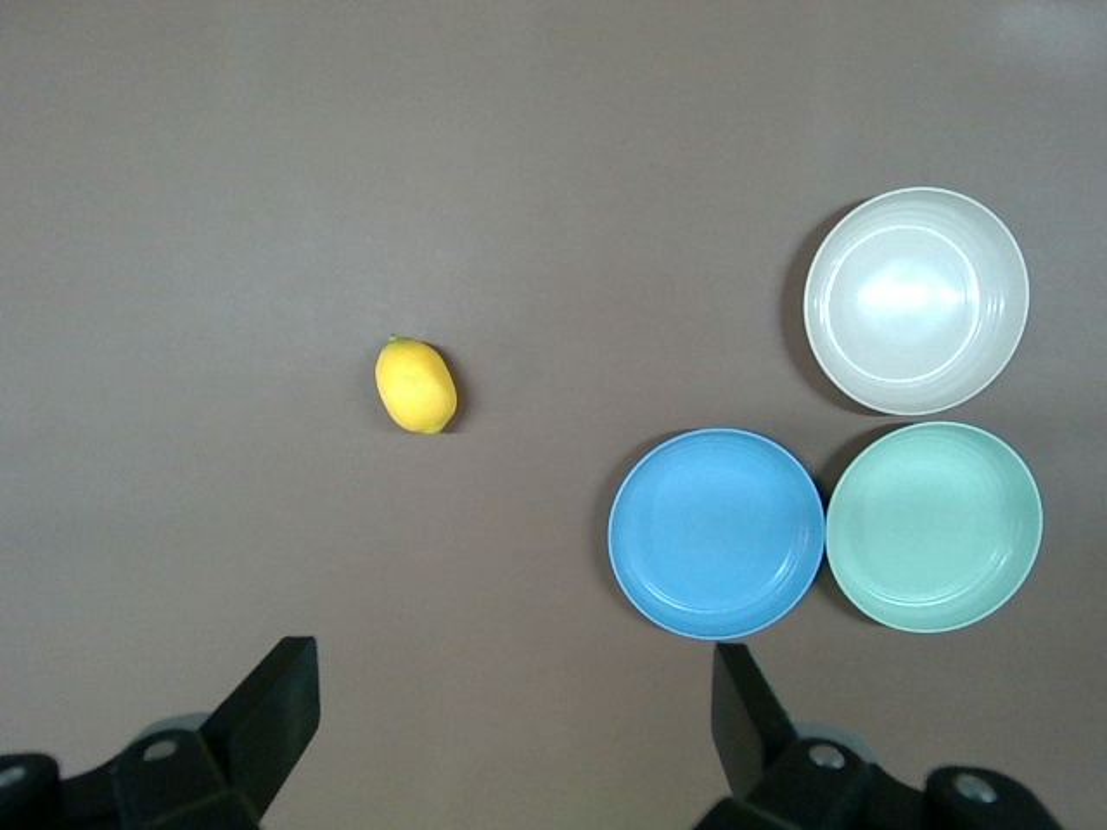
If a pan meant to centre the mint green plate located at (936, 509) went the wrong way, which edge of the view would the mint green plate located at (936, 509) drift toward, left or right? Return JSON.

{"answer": "right"}

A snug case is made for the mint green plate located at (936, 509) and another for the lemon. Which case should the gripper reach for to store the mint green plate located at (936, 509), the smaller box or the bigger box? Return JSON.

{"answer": "the bigger box"}

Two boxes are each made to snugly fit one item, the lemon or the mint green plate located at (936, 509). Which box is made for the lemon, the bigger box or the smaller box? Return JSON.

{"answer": "the smaller box"}

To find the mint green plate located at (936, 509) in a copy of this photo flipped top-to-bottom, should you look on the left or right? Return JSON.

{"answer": "right"}

